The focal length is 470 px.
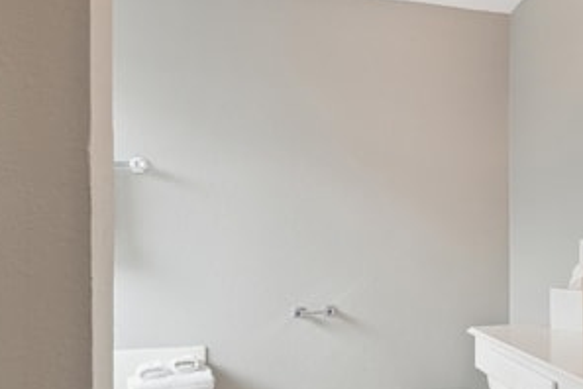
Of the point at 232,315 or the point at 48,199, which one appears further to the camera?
the point at 232,315

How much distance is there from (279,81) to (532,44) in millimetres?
1316

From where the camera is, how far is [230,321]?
8.12ft

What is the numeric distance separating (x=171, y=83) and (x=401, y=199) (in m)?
1.24

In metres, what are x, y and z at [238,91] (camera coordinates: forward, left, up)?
(2.60, 0.21, 0.49)

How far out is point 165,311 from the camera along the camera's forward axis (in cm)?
248

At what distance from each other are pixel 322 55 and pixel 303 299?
1265 mm

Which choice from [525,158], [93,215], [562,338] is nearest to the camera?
[93,215]

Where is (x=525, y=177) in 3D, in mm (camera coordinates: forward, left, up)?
(2333, -1245, 102)

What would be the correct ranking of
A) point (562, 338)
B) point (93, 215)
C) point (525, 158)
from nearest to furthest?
point (93, 215)
point (562, 338)
point (525, 158)

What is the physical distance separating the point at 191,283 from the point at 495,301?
5.26ft

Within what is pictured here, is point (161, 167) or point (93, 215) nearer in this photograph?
point (93, 215)

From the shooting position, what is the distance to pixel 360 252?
250 centimetres

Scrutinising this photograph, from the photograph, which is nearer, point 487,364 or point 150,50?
point 487,364

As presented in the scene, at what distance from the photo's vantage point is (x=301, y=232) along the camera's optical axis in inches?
99.3

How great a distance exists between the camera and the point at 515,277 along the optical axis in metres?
2.38

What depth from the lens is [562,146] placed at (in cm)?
199

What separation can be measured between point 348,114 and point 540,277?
131 centimetres

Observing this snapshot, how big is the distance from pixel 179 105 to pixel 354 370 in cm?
157

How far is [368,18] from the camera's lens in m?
2.63

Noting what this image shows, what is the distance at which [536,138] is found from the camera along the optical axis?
2232 millimetres

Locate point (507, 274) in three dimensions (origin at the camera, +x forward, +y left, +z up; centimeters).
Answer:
(245, -122, -44)

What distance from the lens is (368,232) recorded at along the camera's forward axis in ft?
8.23
